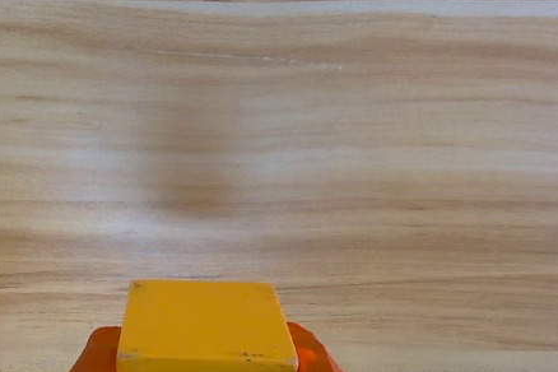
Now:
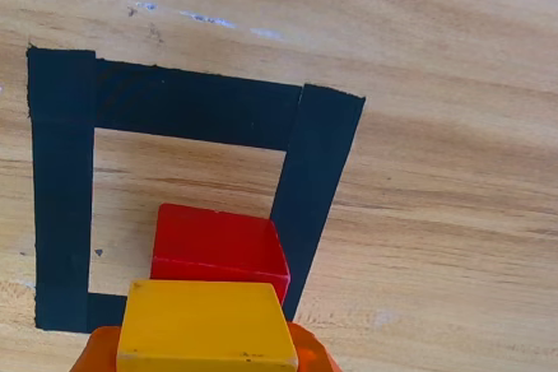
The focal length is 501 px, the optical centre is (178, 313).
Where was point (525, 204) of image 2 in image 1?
[102, 272]
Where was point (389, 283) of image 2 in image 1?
[38, 338]
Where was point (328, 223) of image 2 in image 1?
out of view
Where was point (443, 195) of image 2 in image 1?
[41, 273]
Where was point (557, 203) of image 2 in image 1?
[124, 268]
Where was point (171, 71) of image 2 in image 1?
out of view
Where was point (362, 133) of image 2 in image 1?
out of view
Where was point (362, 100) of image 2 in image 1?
out of view
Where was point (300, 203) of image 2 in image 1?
out of view
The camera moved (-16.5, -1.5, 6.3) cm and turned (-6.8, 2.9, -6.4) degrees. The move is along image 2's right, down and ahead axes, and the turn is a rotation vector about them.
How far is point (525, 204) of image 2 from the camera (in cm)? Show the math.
Match in image 1: (102, 272)
Lens distortion: too large to triangulate
Estimated depth ≈ 17.1 cm
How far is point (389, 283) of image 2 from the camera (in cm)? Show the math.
Match in image 1: (38, 338)
Lens distortion: small
Without the rotation = (38, 338) rotated by (6.8, -2.9, 6.4) degrees = (11, 261)
Disparity in x = 11 − 389 = -378 px
Pixels from centre = 11 − 178 = -167 px
Depth = (focal length × move right − pixels from centre × move ahead) ÷ disparity = (501 × (-16.5) − (-167) × 6.3) ÷ (-378) = (-8266.5 − (-1052.1)) ÷ (-378) = -7214.4 ÷ (-378) = 19.1 cm
